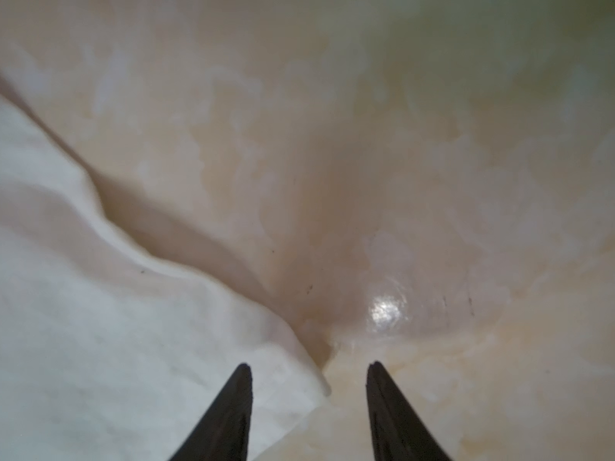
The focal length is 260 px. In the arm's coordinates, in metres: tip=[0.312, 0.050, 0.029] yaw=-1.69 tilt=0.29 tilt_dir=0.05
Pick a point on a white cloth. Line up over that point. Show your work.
White cloth: at (95, 341)
Spot straight below the gripper: (306, 346)
Offset right in the image ≈ -0.090 m
Offset up in the image ≈ 0.003 m
Image right, in the arm's axes = (cos(yaw), sin(yaw)) = (cos(-1.69), sin(-1.69)) = (-0.119, -0.993)
Image up, in the arm's axes = (-sin(yaw), cos(yaw)) = (0.993, -0.119)
Move = offset right × image right + offset up × image up = -0.090 × (-0.119, -0.993) + 0.003 × (0.993, -0.119) = (0.014, 0.089) m
Target = tip + move = (0.312, 0.050) + (0.014, 0.089) = (0.326, 0.139) m
Length of the move = √(0.014² + 0.089²) = 0.090 m
Lined up before moving (within 0.02 m)? 0.090 ≥ 0.02, so no
